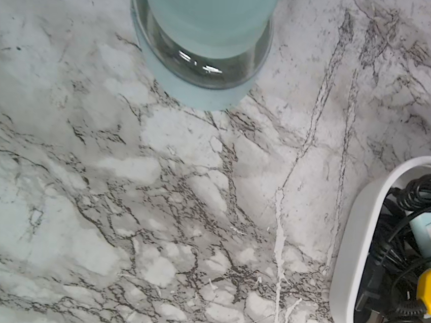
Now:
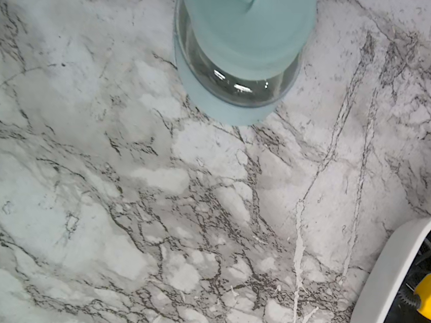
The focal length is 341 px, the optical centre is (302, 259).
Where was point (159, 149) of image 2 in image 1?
[127, 137]
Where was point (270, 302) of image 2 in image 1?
[251, 295]
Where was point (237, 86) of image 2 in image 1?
[205, 68]
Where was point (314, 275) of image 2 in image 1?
[296, 265]
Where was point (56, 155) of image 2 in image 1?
[15, 145]
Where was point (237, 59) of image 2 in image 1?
[196, 33]
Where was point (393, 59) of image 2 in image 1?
[374, 38]
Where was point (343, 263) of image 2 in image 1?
[326, 252]
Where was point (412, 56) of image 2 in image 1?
[394, 34]
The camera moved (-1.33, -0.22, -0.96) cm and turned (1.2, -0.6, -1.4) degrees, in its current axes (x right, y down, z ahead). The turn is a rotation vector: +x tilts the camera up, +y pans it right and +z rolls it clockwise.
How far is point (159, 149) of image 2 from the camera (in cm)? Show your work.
Match in image 1: (127, 137)
Lens distortion: small, but non-square pixels can throw off triangulation
Depth by eye ≈ 25.5 cm
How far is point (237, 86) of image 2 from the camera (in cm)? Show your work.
Match in image 1: (205, 68)
Lens distortion: small, but non-square pixels can throw off triangulation
Depth by eye ≈ 20.1 cm
